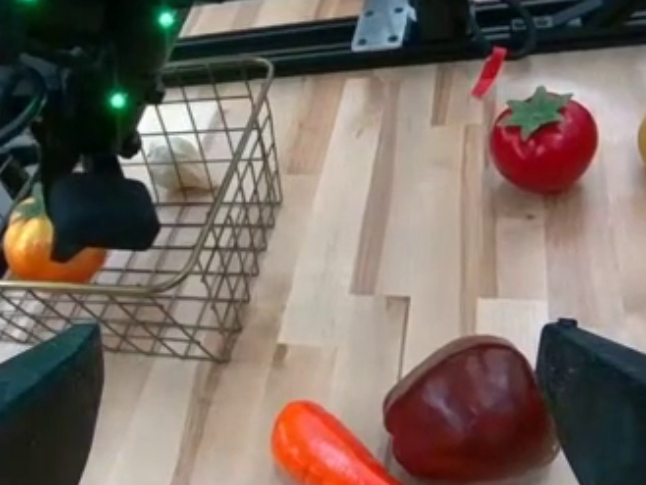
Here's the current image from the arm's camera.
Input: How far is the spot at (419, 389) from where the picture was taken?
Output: 32.9 cm
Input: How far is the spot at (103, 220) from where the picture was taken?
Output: 35.8 cm
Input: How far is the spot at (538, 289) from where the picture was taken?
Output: 43.0 cm
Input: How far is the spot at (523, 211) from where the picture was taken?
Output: 47.7 cm
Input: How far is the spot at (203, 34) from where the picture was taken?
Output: 72.3 cm
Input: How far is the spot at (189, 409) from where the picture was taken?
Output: 41.8 cm
